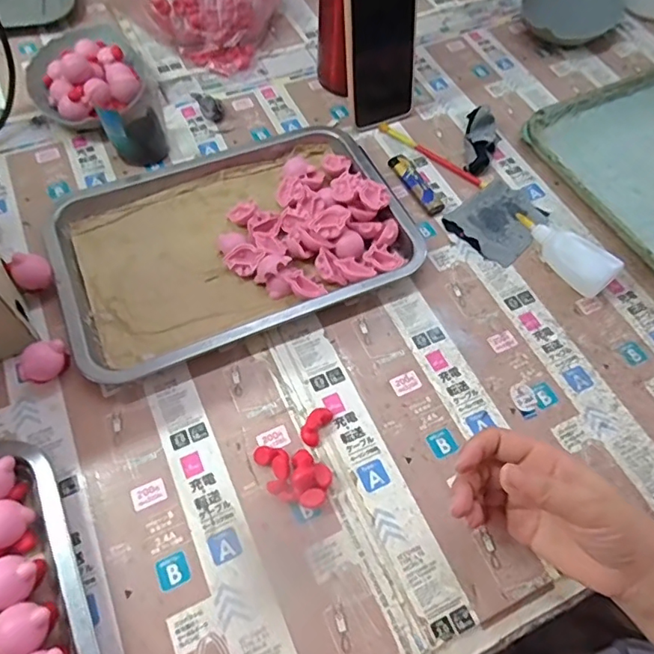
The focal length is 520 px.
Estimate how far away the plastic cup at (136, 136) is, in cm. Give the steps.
Edges: (97, 109), (167, 156)
Real span parallel to the image plane ≈ 8.6 cm
Apparent span = sqrt((167 - 97)^2 + (156 - 109)^2) = 84 px
Distance from the camera = focal length * real span / apparent span = 520 * 8.6 / 84 = 53.2 cm
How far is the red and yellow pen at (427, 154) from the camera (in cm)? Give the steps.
Edges: (379, 124), (484, 185)
Real span parallel to the image plane ≈ 13.1 cm
Apparent span = sqrt((484 - 379)^2 + (185 - 124)^2) = 121 px
Distance from the camera = focal length * real span / apparent span = 520 * 13.1 / 121 = 56.3 cm
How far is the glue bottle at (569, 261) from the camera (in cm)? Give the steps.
Edges: (515, 214), (610, 282)
Real span parallel to the image plane ≈ 10.9 cm
Apparent span = sqrt((610 - 515)^2 + (282 - 214)^2) = 117 px
Distance from the camera = focal length * real span / apparent span = 520 * 10.9 / 117 = 48.4 cm
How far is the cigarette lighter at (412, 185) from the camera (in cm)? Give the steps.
Edges: (394, 156), (439, 213)
Real span parallel to the image plane ≈ 7.4 cm
Apparent span = sqrt((439 - 394)^2 + (213 - 156)^2) = 73 px
Distance from the camera = focal length * real span / apparent span = 520 * 7.4 / 73 = 52.7 cm
